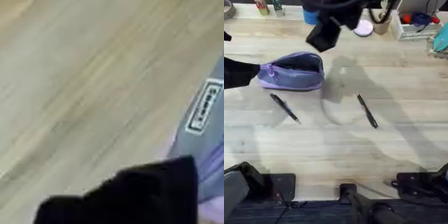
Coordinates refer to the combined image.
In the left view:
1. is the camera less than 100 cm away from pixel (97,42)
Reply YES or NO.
YES.
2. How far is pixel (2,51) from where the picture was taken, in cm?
47.2 cm.
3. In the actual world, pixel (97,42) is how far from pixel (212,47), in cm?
9.1 cm.
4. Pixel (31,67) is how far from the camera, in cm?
46.3 cm.
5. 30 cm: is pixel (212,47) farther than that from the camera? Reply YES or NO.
YES.
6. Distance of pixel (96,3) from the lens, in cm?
46.3 cm.
